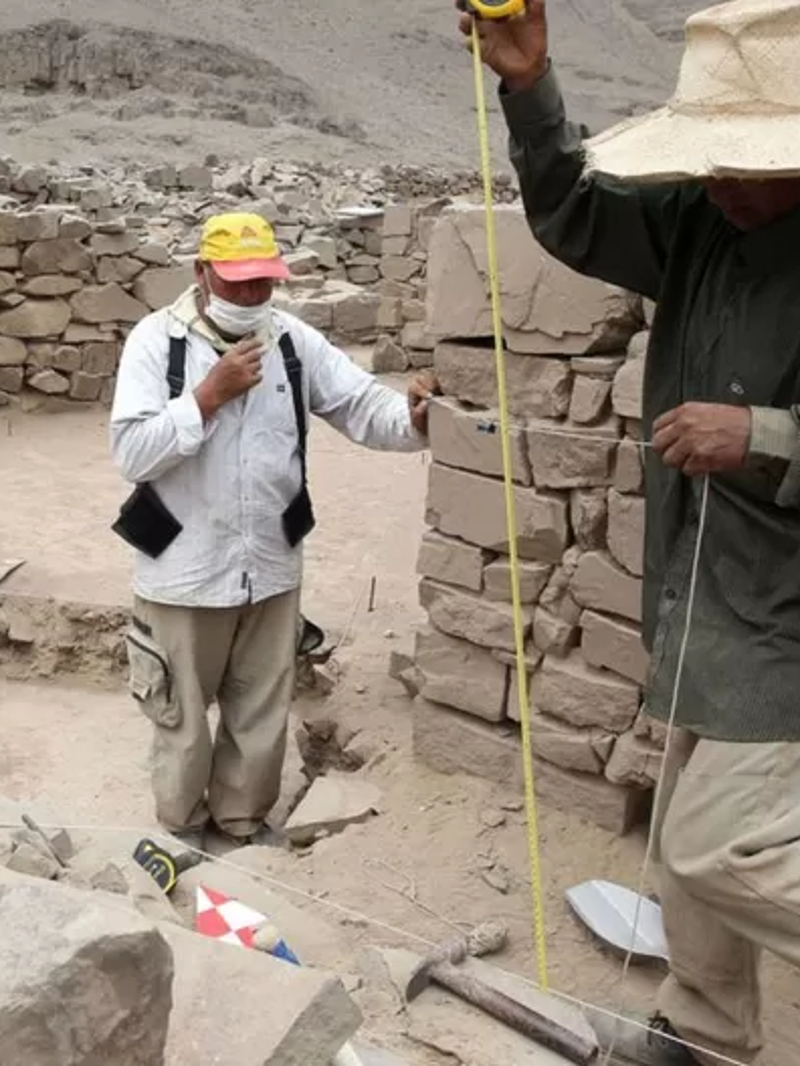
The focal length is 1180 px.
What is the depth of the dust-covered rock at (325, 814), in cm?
412.5
